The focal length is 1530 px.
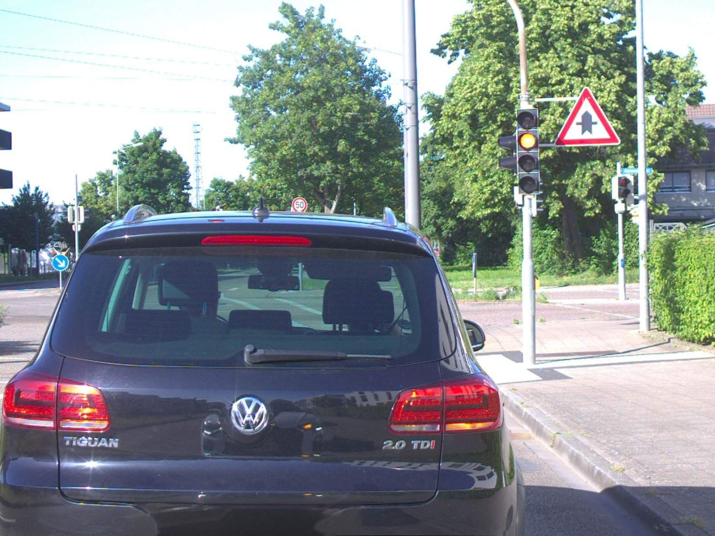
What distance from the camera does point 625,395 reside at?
14.9 meters

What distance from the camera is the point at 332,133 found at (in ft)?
221

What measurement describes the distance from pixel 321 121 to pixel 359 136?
4.40 meters

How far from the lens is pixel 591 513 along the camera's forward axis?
9193mm

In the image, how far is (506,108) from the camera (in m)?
48.9

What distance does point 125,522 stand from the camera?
4.62 metres

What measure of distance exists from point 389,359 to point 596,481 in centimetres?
606

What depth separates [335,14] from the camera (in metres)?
68.7

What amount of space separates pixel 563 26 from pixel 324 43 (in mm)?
17247

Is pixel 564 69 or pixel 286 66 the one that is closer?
pixel 564 69

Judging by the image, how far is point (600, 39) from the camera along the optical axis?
162ft

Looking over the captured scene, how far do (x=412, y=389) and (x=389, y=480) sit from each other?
0.94 feet

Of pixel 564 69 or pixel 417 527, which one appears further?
pixel 564 69

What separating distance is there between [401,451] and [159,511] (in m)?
0.75

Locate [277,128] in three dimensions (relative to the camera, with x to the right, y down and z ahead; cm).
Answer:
(-352, -608, 6712)

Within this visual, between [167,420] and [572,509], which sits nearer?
[167,420]

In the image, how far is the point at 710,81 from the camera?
164 ft

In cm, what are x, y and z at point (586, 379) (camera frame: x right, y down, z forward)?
(259, 125, 1728)

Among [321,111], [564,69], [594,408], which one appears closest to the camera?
[594,408]

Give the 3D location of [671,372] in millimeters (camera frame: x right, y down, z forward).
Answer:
(3627, 1203, 17725)

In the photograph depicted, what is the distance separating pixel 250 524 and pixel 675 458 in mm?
6520

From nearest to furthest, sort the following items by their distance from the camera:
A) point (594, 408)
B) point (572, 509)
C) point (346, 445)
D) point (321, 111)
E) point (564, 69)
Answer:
point (346, 445) → point (572, 509) → point (594, 408) → point (564, 69) → point (321, 111)

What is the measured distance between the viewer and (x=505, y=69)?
49.4 m
